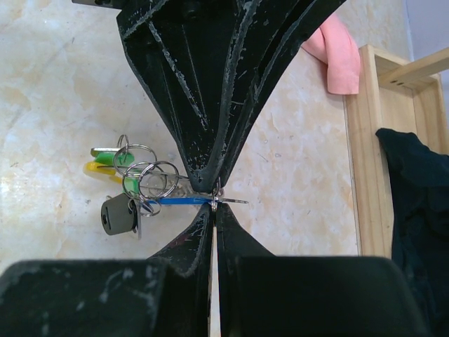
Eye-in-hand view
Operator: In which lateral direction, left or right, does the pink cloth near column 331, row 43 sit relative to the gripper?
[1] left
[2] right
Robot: 2
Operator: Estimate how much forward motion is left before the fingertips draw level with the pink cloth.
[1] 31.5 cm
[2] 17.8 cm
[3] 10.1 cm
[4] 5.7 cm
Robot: 1
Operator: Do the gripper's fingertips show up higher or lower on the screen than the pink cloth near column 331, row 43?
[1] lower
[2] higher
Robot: 1
